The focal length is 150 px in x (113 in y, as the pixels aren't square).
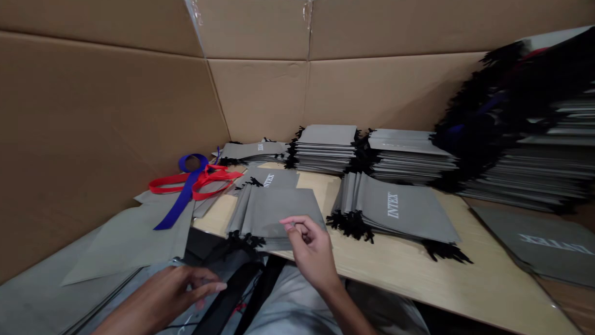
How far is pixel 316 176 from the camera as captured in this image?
54.4 centimetres

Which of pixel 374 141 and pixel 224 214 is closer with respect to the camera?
pixel 224 214

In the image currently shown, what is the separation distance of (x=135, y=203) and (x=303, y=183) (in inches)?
18.41

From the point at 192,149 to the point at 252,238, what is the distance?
16.47 inches

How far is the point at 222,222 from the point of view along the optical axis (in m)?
0.359

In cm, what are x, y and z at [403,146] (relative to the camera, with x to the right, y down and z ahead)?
(31.2, -8.4, 48.1)

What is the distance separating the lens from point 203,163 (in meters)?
0.501

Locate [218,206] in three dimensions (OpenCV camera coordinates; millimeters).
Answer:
(-212, 139, 396)

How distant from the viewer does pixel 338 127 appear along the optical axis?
58.0 cm

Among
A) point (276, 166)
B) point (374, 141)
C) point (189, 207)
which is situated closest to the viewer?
point (189, 207)

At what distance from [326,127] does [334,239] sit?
473mm

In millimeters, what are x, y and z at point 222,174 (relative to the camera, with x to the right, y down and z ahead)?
(-257, 31, 504)

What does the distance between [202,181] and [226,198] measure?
10.9 centimetres

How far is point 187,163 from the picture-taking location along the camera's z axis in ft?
1.597

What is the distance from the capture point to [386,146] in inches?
18.78

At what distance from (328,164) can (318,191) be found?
121 millimetres

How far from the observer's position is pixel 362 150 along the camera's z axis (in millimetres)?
455

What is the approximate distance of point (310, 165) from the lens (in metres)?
0.535

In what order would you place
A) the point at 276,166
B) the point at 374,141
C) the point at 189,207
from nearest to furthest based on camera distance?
the point at 189,207
the point at 374,141
the point at 276,166

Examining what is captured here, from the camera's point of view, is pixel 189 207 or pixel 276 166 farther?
pixel 276 166

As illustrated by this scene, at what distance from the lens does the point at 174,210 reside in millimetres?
355

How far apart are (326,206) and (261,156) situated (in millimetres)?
332

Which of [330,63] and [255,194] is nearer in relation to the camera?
[255,194]
